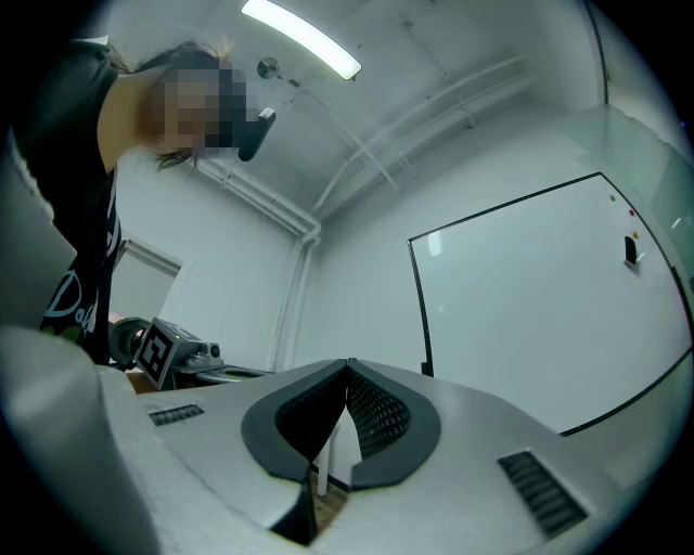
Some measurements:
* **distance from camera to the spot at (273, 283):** 1.59 meters
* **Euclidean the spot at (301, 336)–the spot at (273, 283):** 0.62 meters
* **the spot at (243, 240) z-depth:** 1.51 meters
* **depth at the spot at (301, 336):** 1.61 meters
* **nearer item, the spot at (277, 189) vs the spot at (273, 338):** the spot at (273, 338)
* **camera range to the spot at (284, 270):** 1.74 meters
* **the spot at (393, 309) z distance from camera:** 1.16 meters
